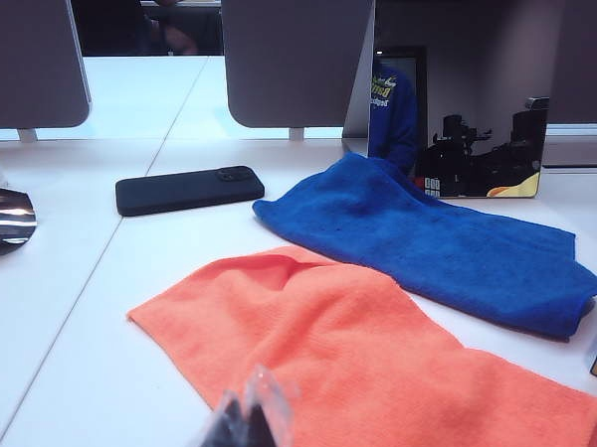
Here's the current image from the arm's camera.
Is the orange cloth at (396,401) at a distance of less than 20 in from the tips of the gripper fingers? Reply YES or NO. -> YES
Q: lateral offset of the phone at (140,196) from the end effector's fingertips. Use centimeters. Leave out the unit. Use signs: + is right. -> -16
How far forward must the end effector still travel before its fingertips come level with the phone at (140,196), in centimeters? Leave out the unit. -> 39
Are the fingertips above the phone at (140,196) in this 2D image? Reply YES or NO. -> NO
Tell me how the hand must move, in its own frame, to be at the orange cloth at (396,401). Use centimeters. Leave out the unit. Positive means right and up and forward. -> (7, -12, 11)
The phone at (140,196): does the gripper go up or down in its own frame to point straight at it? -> down
